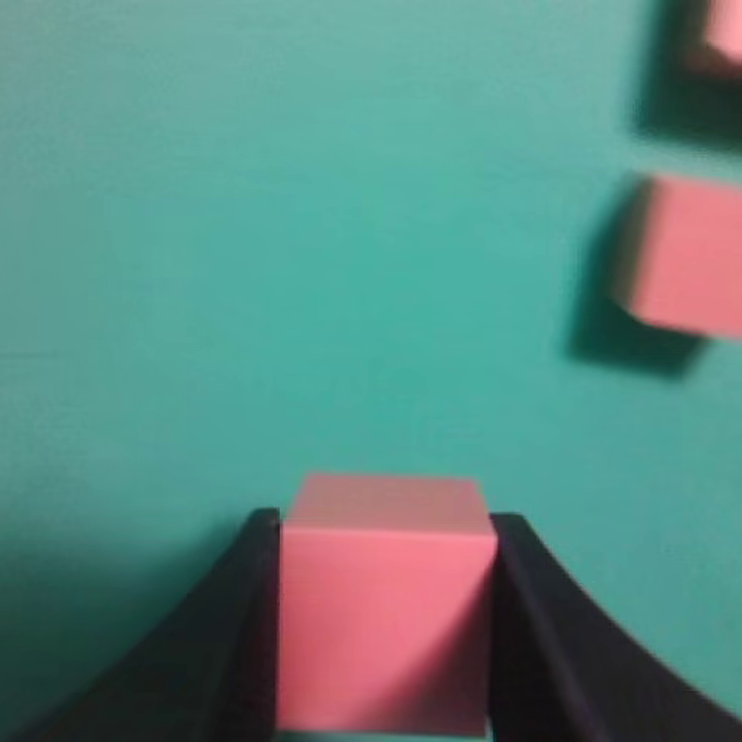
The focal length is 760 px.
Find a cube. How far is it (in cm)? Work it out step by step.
Pixel: (387, 555)
Endpoints: (280, 601), (489, 608)
Size in pixels = sqrt((489 - 280)**2 + (608 - 601)**2) = 209 px
True size ~ 2.9 cm
Depth = focal length * true size / size in pixels = 760 * 2.9 / 209 = 10.5 cm
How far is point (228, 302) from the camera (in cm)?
21.1
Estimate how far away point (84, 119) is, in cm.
20.1
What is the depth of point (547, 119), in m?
0.195
